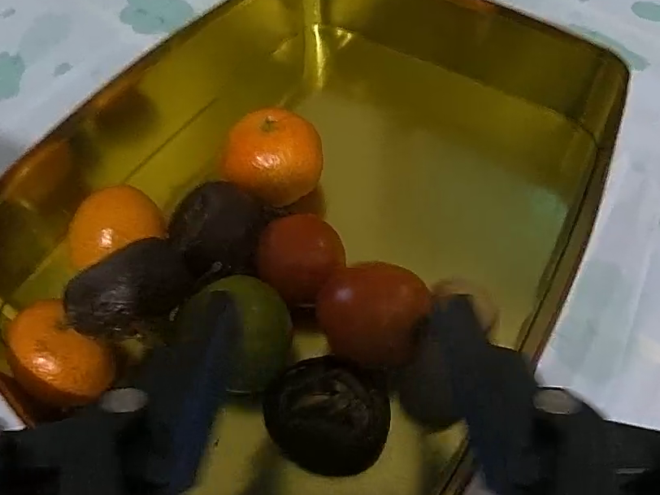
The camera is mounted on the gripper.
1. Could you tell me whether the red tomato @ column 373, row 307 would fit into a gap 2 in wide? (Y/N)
Y
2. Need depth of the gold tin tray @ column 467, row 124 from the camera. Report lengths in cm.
23.0 cm
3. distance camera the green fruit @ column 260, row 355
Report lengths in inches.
5.4 in
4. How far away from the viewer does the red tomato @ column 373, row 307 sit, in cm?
14.1 cm
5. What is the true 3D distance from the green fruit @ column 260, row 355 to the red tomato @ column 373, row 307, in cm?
3.6 cm
